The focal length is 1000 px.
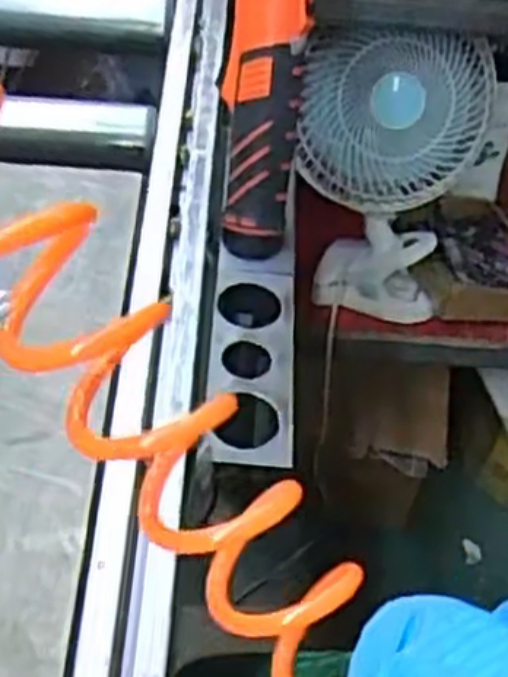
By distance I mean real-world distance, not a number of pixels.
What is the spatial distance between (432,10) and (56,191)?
35.8 cm

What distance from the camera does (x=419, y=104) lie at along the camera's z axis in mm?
951

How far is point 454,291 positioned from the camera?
3.498ft

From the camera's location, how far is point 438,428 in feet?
3.947

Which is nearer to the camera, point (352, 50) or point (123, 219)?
point (123, 219)

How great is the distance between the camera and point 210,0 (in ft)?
2.618

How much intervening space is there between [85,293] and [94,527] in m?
0.158

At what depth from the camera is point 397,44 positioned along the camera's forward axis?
3.012ft

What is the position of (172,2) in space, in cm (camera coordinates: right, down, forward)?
(-6.4, -26.6, 80.9)

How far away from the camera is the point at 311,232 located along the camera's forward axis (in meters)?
1.134

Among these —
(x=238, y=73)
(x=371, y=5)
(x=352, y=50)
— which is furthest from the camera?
(x=352, y=50)

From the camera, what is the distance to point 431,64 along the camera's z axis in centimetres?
93.3

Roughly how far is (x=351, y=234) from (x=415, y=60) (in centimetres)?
25.6

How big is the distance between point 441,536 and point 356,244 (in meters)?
0.448

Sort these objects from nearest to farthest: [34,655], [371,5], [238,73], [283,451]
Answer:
[34,655], [283,451], [238,73], [371,5]

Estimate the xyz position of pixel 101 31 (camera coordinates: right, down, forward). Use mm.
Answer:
(-122, -246, 823)

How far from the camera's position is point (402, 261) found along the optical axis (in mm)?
1068

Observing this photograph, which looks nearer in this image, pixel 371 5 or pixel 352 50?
pixel 371 5

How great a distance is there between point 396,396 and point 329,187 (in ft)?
1.000

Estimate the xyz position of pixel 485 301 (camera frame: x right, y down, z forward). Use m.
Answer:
(0.248, -0.040, 1.070)

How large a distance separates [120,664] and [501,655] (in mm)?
191

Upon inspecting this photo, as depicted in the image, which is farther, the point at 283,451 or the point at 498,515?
the point at 498,515

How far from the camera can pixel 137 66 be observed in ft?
2.774
